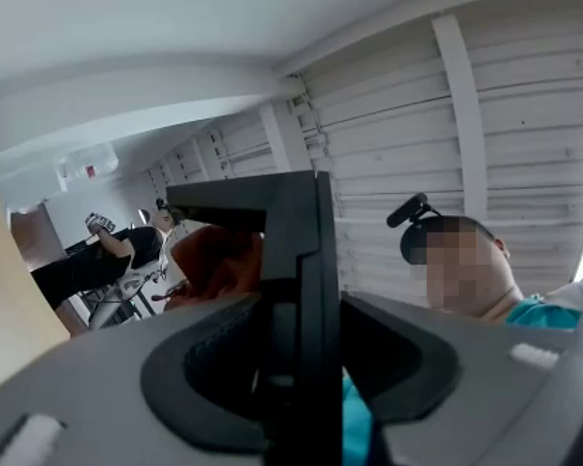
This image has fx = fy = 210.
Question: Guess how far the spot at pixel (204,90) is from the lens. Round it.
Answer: 4 feet.

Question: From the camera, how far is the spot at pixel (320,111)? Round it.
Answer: 6 feet.

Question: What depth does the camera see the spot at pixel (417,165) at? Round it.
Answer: 5 feet.

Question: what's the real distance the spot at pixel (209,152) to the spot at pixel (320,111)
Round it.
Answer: 8 feet.

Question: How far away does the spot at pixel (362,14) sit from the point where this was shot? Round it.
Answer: 3 feet.

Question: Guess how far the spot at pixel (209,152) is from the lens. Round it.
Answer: 11 feet.

